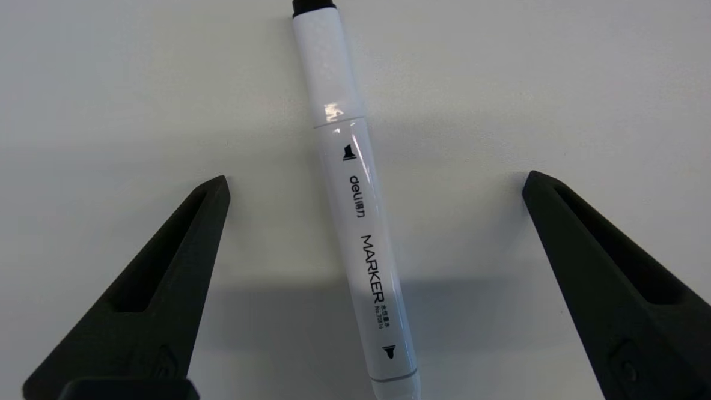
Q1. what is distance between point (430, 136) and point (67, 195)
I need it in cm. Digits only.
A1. 12.2

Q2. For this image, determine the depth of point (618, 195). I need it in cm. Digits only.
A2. 12.9

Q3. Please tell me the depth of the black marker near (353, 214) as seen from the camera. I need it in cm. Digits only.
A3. 11.3

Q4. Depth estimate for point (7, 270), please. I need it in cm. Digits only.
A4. 13.0

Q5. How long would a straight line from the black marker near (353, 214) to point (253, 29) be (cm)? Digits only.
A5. 6.6

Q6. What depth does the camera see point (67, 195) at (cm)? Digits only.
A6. 12.7

